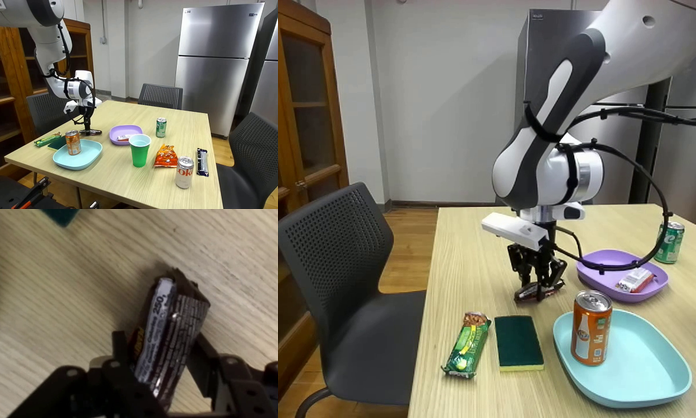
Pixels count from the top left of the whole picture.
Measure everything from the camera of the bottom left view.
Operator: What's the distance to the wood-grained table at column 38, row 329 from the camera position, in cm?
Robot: 16.9 centimeters
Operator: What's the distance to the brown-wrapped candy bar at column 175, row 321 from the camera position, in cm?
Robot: 13.7 centimeters
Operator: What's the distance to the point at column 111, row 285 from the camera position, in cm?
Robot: 16.5 centimeters
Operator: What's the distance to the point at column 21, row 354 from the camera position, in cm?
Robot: 17.3 centimeters
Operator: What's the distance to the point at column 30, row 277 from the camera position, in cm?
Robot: 15.9 centimeters
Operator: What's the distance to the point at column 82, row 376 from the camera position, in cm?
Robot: 11.6 centimeters
